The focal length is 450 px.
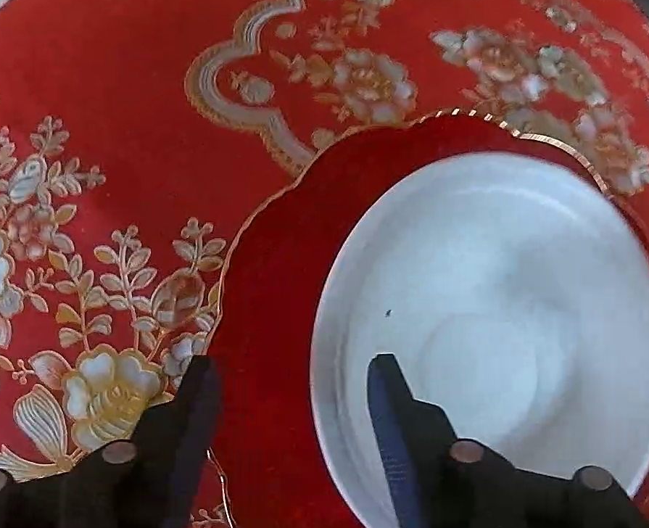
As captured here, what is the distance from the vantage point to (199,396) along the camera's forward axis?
9.7 cm

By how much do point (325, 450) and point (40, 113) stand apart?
217 millimetres

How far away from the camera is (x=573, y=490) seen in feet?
0.227

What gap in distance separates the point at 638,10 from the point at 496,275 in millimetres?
375

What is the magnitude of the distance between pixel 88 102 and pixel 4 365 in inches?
5.48

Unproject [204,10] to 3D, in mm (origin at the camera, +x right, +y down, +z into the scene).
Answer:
(-69, -149, 227)

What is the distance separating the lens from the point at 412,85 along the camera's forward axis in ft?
0.747

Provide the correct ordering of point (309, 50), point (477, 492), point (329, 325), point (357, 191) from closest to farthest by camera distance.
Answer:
point (477, 492), point (329, 325), point (357, 191), point (309, 50)

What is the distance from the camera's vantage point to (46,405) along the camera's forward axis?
6.27 inches

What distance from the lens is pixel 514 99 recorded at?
0.777ft

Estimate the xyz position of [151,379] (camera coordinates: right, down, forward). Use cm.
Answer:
(-7.0, 4.8, 17.0)

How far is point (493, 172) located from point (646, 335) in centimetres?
9.7

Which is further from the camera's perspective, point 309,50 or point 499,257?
point 309,50

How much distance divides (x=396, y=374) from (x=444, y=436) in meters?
0.024

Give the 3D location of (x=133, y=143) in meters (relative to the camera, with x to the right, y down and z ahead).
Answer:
(-0.092, -0.059, 0.197)

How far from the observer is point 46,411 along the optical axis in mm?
159

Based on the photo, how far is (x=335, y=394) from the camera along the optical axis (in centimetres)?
12.5

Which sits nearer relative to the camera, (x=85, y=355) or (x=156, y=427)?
(x=156, y=427)

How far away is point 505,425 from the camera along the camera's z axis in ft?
0.581

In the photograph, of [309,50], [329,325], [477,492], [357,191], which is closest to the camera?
[477,492]

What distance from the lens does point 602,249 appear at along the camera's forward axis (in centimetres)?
15.7

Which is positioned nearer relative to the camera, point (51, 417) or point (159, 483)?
point (159, 483)

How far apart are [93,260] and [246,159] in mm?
84
